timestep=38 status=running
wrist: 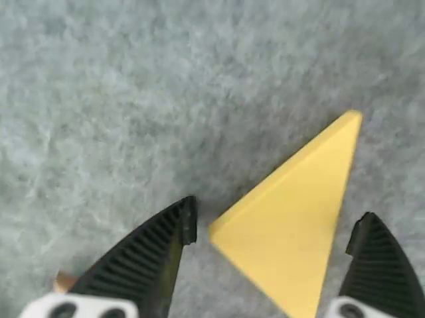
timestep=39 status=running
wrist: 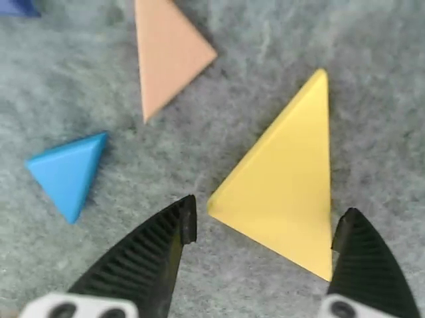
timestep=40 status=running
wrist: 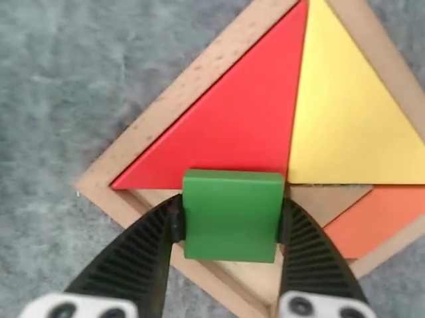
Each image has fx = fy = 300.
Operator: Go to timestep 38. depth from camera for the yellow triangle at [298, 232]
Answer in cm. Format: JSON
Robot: {"estimate_cm": 12.3}
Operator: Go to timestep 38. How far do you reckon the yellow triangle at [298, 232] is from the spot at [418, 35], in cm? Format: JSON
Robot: {"estimate_cm": 8.3}
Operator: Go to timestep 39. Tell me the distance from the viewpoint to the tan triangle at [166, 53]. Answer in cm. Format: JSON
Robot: {"estimate_cm": 10.1}
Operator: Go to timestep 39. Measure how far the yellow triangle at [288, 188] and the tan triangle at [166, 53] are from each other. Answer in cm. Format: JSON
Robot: {"estimate_cm": 7.0}
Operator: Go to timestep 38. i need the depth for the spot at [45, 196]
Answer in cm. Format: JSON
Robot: {"estimate_cm": 11.6}
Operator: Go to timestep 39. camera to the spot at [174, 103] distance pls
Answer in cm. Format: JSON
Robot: {"estimate_cm": 11.1}
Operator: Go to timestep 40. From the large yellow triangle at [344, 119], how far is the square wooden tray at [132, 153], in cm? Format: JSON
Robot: {"estimate_cm": 8.5}
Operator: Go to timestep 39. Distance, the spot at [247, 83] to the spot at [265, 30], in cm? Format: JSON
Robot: {"estimate_cm": 1.8}
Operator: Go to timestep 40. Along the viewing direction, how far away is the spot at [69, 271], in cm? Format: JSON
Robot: {"estimate_cm": 14.5}
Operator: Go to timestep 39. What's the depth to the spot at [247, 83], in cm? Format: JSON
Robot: {"estimate_cm": 10.5}
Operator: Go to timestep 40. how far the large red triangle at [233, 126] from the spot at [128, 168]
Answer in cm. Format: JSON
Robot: {"estimate_cm": 4.5}
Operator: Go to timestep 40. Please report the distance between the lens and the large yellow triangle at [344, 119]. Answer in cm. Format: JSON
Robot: {"estimate_cm": 11.9}
